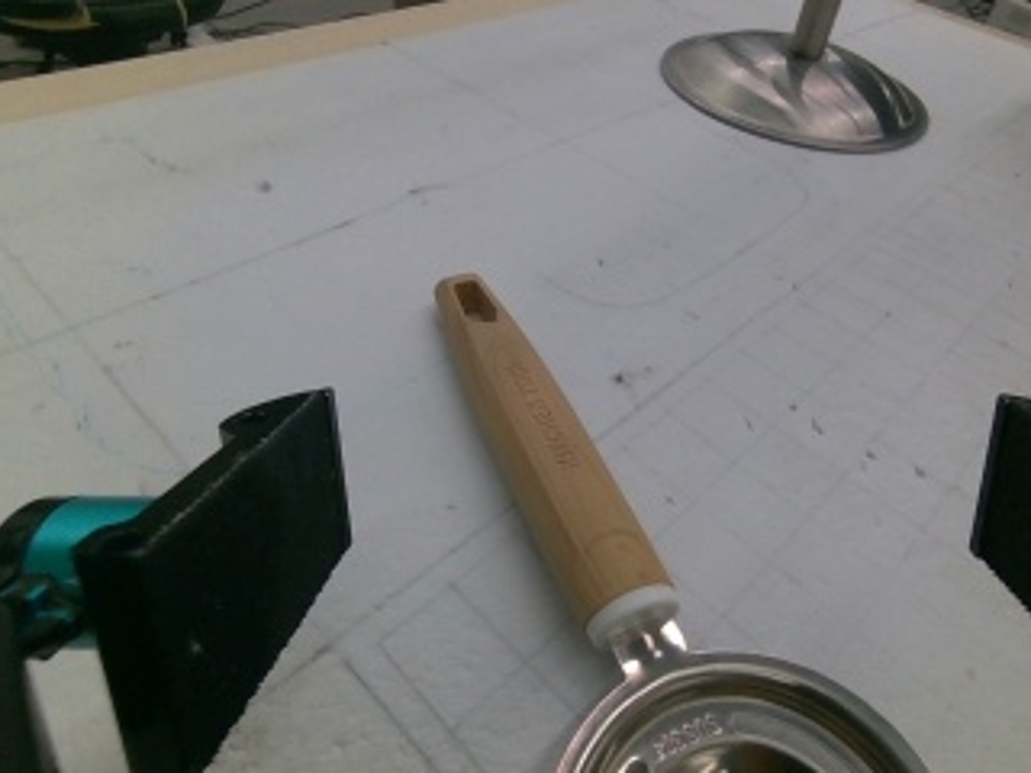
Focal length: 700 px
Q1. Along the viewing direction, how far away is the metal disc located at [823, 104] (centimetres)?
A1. About 36.3 cm from the camera.

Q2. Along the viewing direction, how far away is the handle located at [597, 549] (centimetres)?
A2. About 14.4 cm from the camera.

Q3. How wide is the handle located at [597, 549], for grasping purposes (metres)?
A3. I'd say 0.021 m.

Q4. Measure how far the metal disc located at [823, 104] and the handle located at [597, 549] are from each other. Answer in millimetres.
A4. It's about 308 mm.

